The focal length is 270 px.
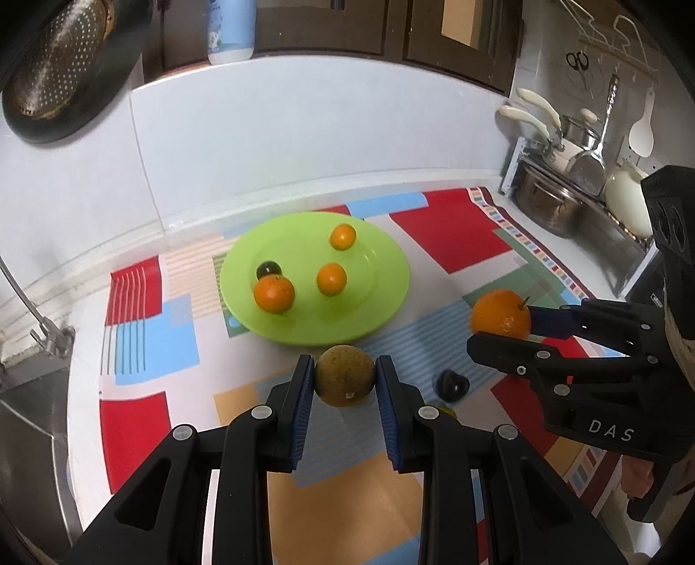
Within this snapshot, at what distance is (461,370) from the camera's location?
0.24 metres

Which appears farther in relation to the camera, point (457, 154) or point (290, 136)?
point (457, 154)

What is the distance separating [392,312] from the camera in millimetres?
261

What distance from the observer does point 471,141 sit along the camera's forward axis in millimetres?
428

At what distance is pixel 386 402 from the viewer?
0.285 feet

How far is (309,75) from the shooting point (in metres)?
0.24

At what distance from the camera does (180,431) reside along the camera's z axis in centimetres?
6.2

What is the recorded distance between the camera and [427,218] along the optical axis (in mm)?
418

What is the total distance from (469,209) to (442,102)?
0.21 m

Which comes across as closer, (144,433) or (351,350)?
(351,350)

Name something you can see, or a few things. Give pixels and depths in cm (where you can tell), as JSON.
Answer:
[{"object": "steel pot", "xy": [547, 204], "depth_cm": 43.0}, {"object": "white spoon", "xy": [642, 135]}, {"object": "counter", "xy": [87, 361]}, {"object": "bright patchwork cloth", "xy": [448, 235], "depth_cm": 39.4}]

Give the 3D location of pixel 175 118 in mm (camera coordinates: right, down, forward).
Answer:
(-195, -203, 210)

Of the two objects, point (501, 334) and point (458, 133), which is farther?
point (458, 133)

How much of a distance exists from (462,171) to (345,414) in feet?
1.68

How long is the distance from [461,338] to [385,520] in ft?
0.64

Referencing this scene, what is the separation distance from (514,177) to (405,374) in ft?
1.85

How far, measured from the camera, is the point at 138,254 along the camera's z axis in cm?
28.6

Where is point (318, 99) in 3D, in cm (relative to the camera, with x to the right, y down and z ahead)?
(-3.3, -25.2, 27.6)
